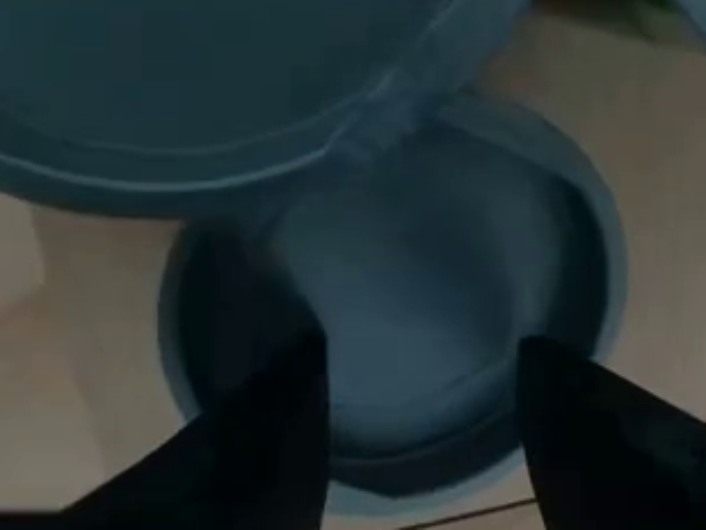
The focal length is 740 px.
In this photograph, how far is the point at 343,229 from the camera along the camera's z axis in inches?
4.46

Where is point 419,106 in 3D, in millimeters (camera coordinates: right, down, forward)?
(6, -15, 68)

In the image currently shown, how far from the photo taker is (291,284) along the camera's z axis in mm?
115

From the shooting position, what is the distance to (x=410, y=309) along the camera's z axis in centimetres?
11.9

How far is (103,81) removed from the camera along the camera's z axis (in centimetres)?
6.6

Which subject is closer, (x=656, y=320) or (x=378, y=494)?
(x=378, y=494)

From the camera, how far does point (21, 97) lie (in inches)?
2.54

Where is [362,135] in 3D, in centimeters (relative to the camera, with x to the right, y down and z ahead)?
(0.1, -1.2, 6.8)

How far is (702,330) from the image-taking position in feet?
0.595

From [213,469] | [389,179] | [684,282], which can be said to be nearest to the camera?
[213,469]

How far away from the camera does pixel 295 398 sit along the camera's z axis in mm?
80

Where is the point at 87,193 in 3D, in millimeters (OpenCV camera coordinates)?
(-22, -6, 63)

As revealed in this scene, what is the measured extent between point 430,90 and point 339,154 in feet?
0.034

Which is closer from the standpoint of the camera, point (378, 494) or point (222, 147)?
point (222, 147)

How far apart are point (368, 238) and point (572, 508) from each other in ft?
0.161

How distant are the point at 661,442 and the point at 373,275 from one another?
54mm

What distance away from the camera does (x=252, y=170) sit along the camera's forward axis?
0.221 feet

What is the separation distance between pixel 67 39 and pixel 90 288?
0.287 ft

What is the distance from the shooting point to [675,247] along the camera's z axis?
0.168m

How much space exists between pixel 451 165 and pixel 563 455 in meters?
0.046

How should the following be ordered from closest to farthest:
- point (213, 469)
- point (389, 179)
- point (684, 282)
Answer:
point (213, 469)
point (389, 179)
point (684, 282)

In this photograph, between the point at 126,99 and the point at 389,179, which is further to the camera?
the point at 389,179

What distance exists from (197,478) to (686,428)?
0.159 feet
